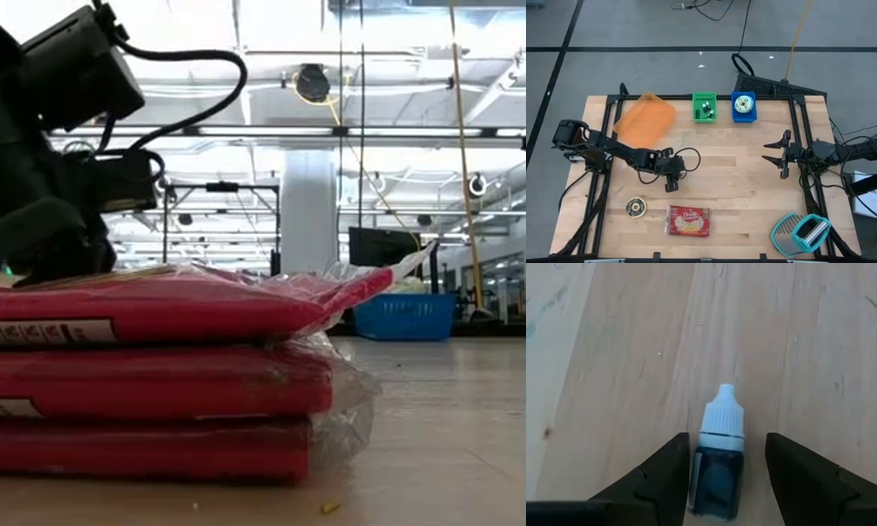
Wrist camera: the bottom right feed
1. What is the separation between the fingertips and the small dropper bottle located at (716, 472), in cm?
1.8 cm
